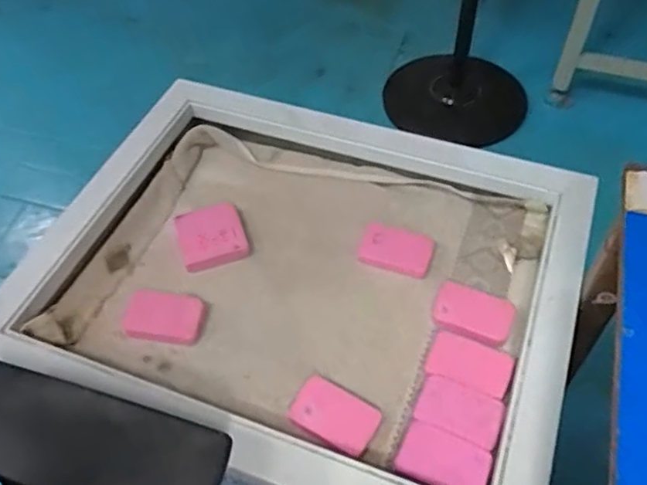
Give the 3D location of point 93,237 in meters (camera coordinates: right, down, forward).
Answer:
(-0.239, -0.005, 0.632)

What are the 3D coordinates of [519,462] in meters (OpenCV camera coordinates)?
(0.148, 0.166, 0.456)

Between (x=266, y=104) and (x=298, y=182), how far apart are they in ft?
0.359

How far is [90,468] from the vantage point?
0.393m

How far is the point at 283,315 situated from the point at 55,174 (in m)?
1.164

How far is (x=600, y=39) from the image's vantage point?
1.755 metres

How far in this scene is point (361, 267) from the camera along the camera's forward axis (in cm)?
62.4

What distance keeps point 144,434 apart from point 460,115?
1.345 meters

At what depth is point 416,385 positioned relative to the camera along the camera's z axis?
53.8 cm

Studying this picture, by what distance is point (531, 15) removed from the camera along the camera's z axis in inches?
68.40

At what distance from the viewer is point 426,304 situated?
59.2cm

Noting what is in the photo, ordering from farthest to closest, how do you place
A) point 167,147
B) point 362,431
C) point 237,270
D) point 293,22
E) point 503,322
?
1. point 293,22
2. point 167,147
3. point 237,270
4. point 503,322
5. point 362,431

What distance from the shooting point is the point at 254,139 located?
2.387 ft

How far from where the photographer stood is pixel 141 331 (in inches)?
22.94

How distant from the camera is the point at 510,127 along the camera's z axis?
5.003 feet

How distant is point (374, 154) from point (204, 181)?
0.201 m

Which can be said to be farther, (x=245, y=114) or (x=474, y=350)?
(x=245, y=114)

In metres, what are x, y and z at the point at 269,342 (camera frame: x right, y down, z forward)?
(-0.051, 0.095, 0.577)

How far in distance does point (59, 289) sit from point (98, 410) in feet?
0.675

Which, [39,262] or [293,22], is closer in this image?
[39,262]

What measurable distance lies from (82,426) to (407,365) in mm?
278

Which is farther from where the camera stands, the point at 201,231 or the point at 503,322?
the point at 201,231

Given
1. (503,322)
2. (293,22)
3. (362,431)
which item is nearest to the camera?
(362,431)
